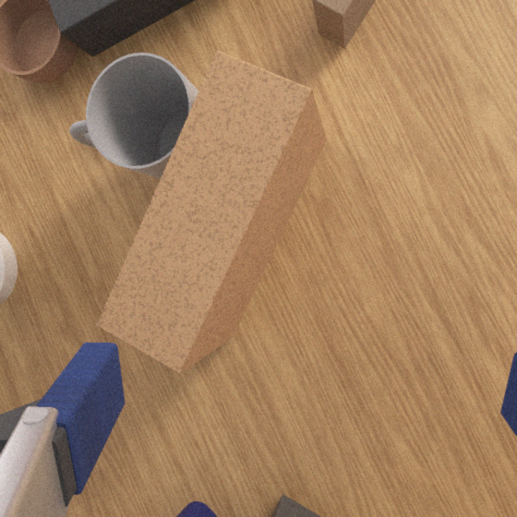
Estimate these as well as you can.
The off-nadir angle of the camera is 13°.
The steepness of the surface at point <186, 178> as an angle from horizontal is 0°.
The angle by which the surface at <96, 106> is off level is 90°.
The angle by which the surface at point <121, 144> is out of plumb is 2°.
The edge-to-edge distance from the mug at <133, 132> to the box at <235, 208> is 5 millimetres.
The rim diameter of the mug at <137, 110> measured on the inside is 77 millimetres.
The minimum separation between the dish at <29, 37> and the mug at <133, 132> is 98 millimetres.
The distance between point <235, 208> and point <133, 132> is 160 millimetres.
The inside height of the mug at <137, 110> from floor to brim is 105 millimetres.
